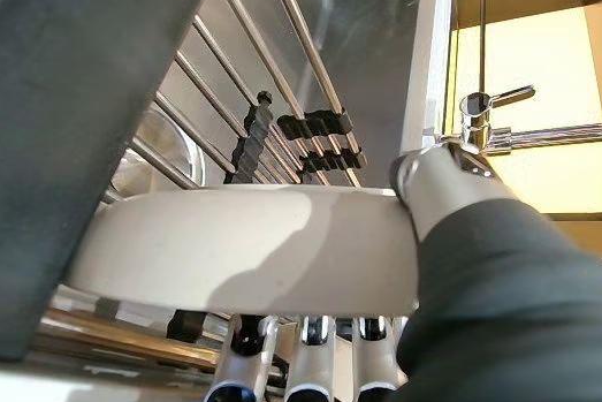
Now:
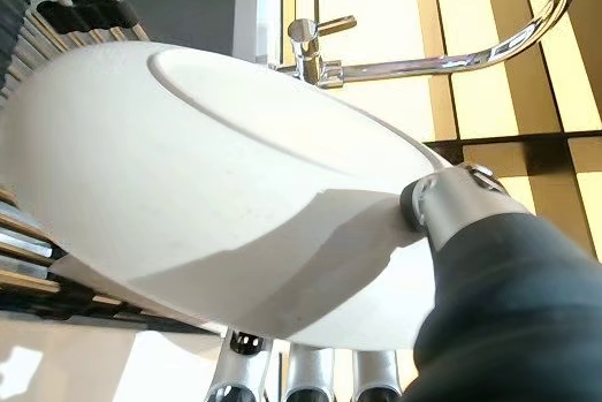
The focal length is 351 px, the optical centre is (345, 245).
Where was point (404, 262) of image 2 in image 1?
out of view
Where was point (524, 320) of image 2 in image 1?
on the gripper
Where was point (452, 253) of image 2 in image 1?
on the gripper
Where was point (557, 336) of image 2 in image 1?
on the gripper
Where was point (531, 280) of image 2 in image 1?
on the gripper
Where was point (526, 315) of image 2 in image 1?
on the gripper
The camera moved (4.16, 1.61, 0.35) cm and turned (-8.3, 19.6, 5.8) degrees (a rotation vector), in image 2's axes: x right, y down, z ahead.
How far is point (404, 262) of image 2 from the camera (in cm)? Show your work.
Match in image 1: out of view, so can't triangulate
Estimated depth ~ 10.0 cm
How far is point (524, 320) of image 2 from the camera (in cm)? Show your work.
Match in image 1: it moves with the camera, so can't triangulate
Estimated depth ~ 4.7 cm
